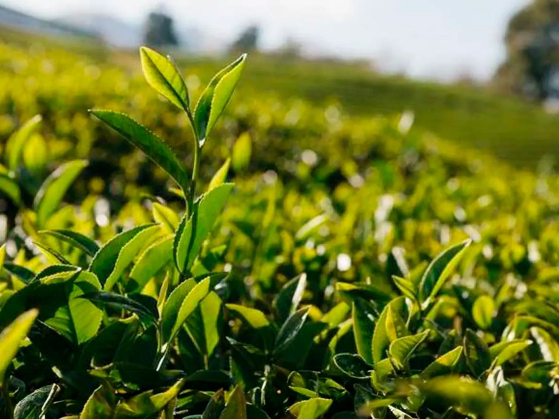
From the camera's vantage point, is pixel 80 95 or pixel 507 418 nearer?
pixel 507 418

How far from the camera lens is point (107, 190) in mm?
2932

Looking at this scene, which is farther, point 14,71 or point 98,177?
point 14,71

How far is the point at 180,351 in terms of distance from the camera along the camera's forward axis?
3.35ft

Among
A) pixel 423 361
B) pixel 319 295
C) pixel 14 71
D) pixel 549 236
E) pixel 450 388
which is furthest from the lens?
pixel 14 71

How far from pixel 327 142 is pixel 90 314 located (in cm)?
299

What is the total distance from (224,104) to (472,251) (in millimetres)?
842

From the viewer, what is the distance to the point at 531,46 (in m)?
46.3

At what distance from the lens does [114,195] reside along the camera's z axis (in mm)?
2866

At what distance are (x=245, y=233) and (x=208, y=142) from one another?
1784mm

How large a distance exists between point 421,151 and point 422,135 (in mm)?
823

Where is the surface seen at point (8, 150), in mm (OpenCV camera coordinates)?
(-619, -134, 1596)

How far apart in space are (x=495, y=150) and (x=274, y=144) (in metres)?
17.5

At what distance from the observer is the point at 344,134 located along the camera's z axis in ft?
13.3

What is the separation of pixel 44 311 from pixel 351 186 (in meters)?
2.32

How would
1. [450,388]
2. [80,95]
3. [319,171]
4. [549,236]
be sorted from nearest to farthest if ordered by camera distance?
[450,388] < [549,236] < [319,171] < [80,95]

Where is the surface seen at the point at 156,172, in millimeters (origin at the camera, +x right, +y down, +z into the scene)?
(-526, -157, 2993)

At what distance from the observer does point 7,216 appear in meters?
2.62

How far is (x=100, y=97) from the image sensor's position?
148 inches

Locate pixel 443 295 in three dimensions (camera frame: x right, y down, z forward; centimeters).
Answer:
(31, 16, 134)

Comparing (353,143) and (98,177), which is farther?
(353,143)

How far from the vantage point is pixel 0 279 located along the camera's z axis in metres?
1.19

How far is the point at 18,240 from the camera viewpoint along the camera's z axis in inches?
59.5
